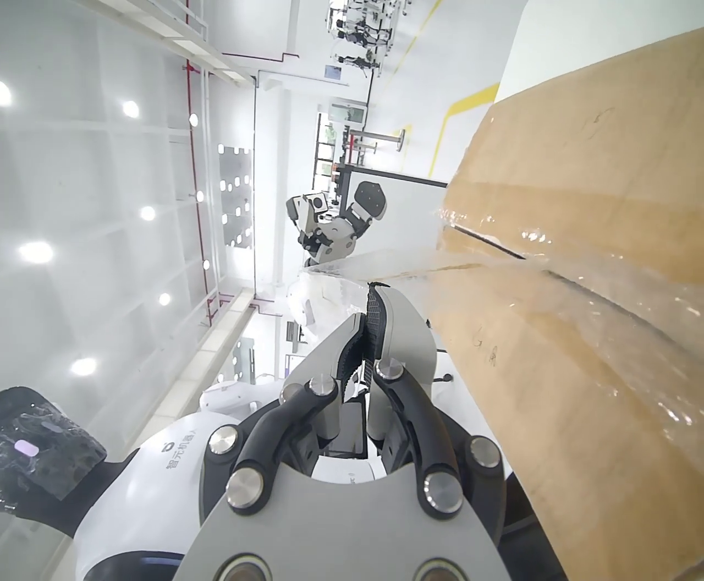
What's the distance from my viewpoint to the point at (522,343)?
18 centimetres
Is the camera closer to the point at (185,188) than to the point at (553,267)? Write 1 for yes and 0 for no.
0
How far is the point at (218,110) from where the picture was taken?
455 centimetres
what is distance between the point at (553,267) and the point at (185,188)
532 centimetres
